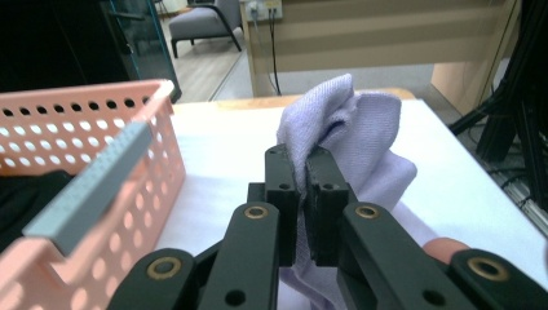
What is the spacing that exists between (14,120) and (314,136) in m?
0.263

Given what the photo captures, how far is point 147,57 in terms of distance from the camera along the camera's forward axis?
1.603 metres

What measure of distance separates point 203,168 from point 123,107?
8.2 cm

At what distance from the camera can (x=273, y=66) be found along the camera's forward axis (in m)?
1.420

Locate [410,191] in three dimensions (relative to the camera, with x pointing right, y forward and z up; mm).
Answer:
(99, 203, -27)

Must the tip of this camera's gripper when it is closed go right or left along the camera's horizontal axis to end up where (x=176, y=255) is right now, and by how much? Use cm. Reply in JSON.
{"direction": "left", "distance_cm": 2.9}

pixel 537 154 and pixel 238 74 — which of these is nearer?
pixel 537 154

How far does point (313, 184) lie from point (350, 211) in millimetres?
14

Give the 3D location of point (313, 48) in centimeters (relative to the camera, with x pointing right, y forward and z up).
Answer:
(19.3, 135.9, 51.5)

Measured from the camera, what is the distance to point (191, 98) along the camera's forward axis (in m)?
2.128

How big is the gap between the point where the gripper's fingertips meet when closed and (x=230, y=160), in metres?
0.156

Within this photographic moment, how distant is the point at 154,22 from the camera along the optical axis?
67.56 inches

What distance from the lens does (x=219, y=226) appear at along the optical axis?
196mm

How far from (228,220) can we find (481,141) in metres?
1.364

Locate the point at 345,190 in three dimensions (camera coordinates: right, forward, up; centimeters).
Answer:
(1.9, 7.5, -1.0)

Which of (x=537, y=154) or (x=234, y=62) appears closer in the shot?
(x=537, y=154)

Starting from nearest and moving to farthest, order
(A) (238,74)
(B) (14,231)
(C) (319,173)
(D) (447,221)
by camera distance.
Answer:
(C) (319,173)
(D) (447,221)
(B) (14,231)
(A) (238,74)

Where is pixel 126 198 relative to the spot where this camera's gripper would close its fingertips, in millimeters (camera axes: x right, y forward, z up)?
(-92, 45, -18)

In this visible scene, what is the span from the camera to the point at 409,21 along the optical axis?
49.49 inches

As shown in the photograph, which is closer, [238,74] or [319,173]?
[319,173]

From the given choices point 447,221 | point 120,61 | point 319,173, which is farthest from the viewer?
point 120,61

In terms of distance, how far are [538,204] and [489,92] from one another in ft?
2.112

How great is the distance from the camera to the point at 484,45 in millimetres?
1293

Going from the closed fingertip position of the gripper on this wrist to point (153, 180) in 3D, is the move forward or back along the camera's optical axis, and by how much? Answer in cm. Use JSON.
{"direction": "forward", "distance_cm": 7.3}

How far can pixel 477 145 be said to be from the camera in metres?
1.231

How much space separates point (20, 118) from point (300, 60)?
129.3cm

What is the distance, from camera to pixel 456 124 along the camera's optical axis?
1159 mm
